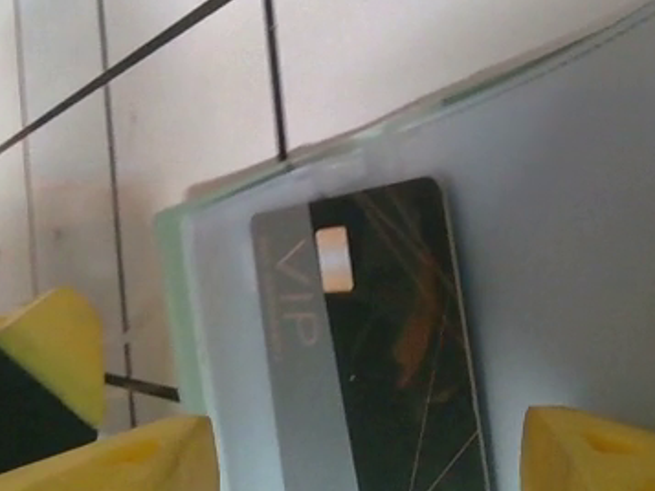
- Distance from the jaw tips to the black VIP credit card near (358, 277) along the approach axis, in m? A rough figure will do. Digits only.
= 0.03
